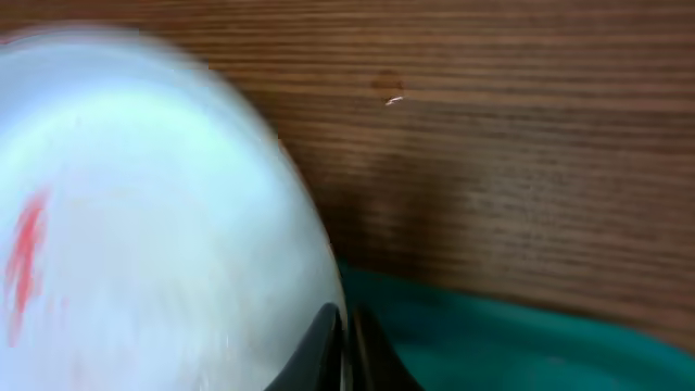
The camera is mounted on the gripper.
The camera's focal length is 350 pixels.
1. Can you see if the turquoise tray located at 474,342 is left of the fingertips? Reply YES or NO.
NO
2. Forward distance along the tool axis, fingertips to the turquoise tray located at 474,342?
About 0.008 meters.
